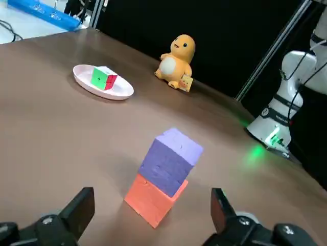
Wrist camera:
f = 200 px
i need the depth for point (269, 177)
Answer: Its depth is about 62 centimeters.
i need the depth for the orange block near (151, 197)
Answer: Its depth is about 28 centimeters.
i need the depth for point (260, 165)
Answer: Its depth is about 67 centimeters.
i need the depth for point (125, 152)
Answer: Its depth is about 40 centimeters.
